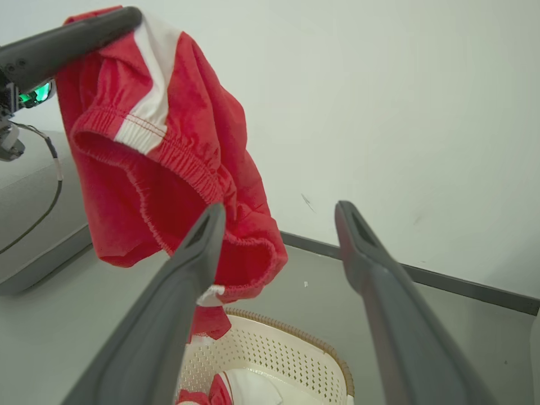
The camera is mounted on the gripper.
Ranking the surface at [459, 17] and the surface at [413, 128] by depth, the farther comes out as the surface at [413, 128].
In the comparison between the surface at [514, 374] and the surface at [457, 313], the closer to the camera is the surface at [514, 374].
The surface at [337, 186] appears at a camera distance of 61.8cm.
In camera coordinates, the surface at [426, 79] has a depth of 42.2cm.
The camera sees the surface at [353, 178] at a depth of 58.4cm.
As the crow flies, the surface at [337, 186] to the surface at [459, 17] is 35.0cm.
The distance separating the surface at [353, 178] and the surface at [426, 79] is roughly 22.3cm.
